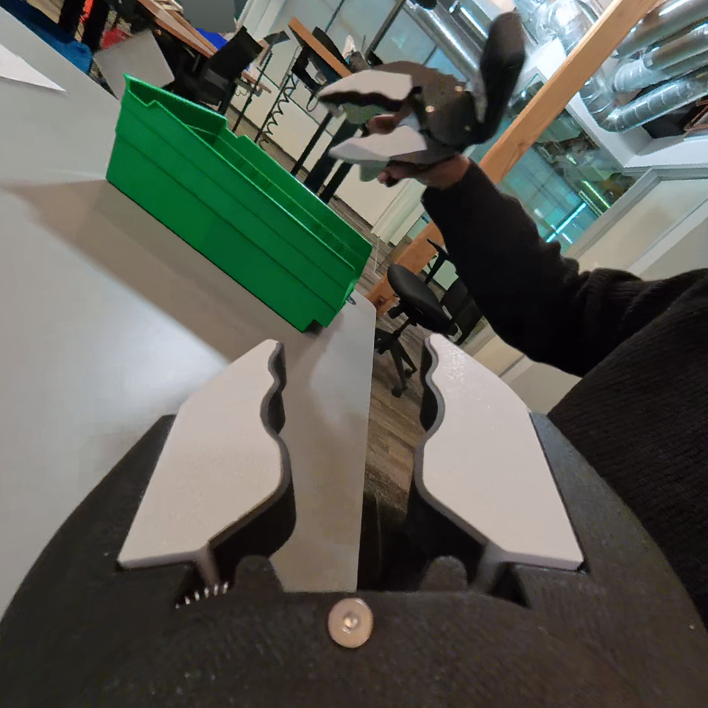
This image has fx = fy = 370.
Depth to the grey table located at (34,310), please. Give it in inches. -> The depth is 9.0 inches.
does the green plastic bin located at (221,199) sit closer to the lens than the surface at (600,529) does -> no
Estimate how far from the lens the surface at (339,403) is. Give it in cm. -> The depth is 38.1 centimetres.
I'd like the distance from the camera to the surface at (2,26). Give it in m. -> About 0.539 metres.
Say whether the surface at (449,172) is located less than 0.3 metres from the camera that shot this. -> no
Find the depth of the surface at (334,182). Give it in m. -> 2.630 metres from the camera.
